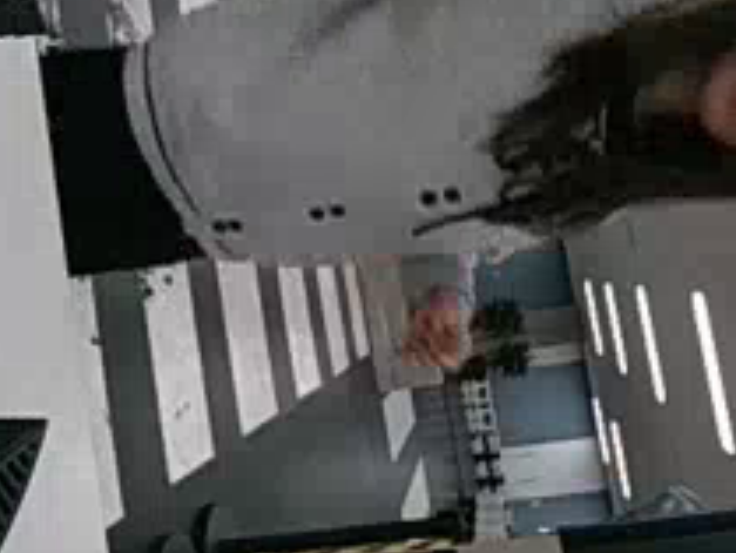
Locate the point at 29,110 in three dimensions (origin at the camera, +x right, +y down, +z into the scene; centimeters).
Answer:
(-31.1, -15.2, 67.2)

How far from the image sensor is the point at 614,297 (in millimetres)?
10324

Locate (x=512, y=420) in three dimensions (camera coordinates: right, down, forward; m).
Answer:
(2.689, 2.707, 14.914)

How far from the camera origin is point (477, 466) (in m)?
14.567

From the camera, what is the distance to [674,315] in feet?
23.810

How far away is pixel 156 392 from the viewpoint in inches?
98.72

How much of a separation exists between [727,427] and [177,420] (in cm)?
488.9

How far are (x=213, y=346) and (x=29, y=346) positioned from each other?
2.473m

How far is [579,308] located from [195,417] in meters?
12.343

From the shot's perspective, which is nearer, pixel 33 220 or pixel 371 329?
pixel 33 220

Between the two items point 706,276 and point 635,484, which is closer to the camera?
point 706,276

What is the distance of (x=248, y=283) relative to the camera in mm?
3623

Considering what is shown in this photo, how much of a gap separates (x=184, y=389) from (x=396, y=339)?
4658 millimetres

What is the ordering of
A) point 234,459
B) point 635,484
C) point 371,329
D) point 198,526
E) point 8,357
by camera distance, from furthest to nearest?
point 635,484 → point 371,329 → point 234,459 → point 198,526 → point 8,357

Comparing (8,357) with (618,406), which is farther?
(618,406)

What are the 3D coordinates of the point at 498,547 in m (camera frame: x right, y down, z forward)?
(0.469, 0.990, 2.914)

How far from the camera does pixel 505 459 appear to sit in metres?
14.859

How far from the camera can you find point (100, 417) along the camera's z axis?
2.145m

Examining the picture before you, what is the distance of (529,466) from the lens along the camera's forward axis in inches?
580.56

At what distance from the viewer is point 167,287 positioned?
271.0 centimetres

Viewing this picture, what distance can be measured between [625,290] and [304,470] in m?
6.474

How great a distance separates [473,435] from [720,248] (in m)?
9.809

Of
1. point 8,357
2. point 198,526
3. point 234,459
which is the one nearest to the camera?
point 8,357
